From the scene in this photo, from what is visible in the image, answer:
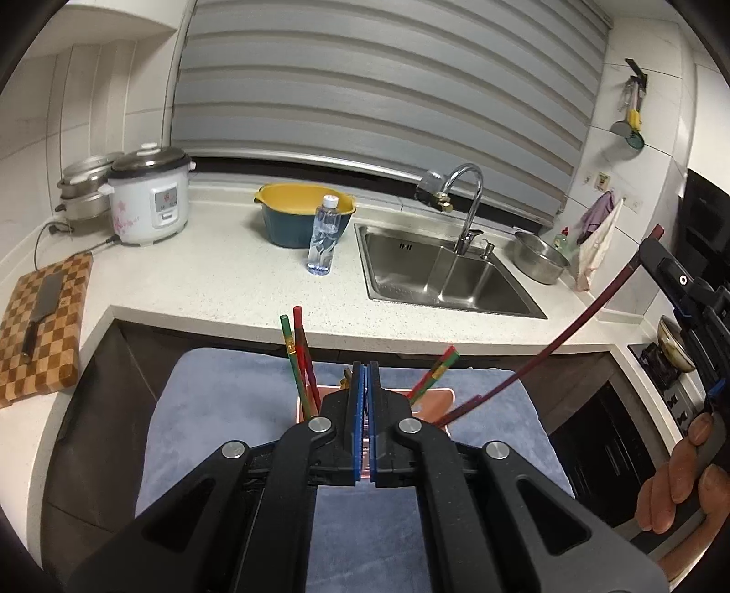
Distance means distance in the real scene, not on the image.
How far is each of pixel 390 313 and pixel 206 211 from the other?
0.681 metres

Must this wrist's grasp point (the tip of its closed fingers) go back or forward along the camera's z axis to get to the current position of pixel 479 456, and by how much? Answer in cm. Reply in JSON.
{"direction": "back", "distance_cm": 6.5}

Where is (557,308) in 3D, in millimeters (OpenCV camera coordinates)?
(667, 42, 812)

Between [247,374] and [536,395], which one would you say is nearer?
[247,374]

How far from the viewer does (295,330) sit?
26.5cm

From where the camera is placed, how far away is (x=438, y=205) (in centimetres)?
70.5

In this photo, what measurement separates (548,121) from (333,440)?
131.4cm

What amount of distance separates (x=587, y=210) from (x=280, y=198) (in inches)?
48.58

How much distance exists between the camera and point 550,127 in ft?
2.722

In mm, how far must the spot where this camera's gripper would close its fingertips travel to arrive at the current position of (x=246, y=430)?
331

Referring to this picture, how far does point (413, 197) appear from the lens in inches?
41.01

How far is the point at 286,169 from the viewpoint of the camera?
0.906 metres

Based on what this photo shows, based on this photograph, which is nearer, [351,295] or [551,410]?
[351,295]

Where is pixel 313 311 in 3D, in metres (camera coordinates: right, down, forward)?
(-0.100, 0.030, 0.530)

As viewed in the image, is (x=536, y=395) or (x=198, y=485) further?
(x=536, y=395)

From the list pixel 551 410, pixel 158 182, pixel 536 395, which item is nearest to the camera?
pixel 158 182

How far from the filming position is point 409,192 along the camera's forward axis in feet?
3.367

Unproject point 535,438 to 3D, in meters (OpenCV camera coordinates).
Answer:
(0.335, 0.280, 0.427)

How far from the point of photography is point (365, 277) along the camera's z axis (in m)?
0.670

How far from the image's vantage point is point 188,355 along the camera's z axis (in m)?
0.441

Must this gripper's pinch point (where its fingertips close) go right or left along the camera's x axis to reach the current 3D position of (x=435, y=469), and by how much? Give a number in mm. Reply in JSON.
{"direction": "right", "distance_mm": 18}

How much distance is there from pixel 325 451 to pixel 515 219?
1.326 meters

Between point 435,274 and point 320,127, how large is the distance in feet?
2.214

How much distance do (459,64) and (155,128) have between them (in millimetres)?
1084

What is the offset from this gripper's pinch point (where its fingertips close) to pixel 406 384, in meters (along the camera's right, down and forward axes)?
(0.077, 0.130, 0.373)

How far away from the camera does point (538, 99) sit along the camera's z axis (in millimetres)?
755

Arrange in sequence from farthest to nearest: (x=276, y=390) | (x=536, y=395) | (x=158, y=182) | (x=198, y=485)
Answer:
(x=536, y=395), (x=158, y=182), (x=276, y=390), (x=198, y=485)
